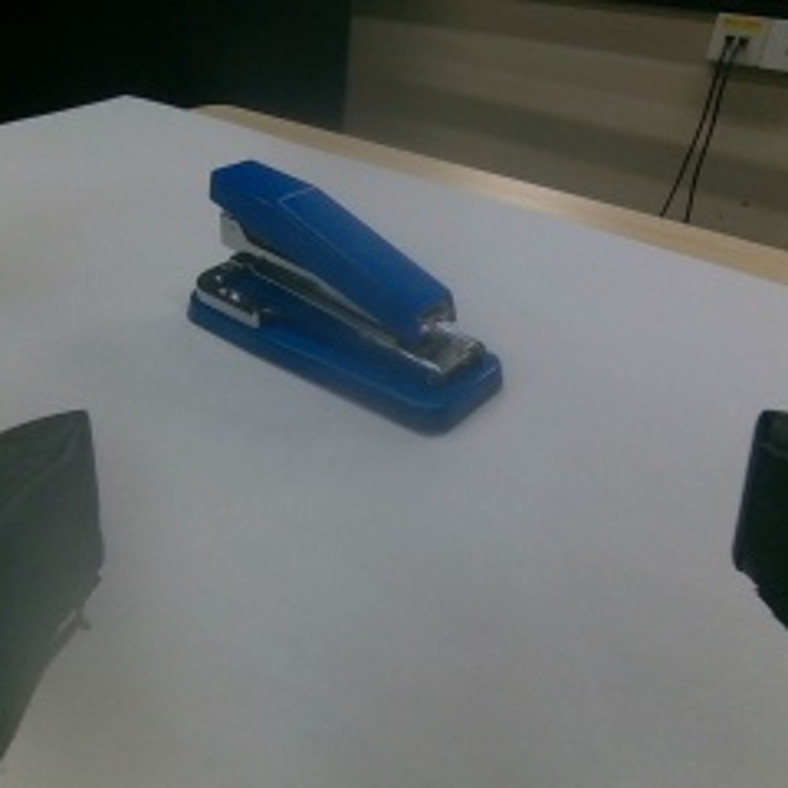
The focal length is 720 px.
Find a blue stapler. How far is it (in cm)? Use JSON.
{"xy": [320, 297], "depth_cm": 27.5}
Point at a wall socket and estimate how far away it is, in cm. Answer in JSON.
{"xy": [783, 47], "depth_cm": 118.1}
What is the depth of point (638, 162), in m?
1.385
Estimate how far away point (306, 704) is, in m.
0.164
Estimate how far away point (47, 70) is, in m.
0.912
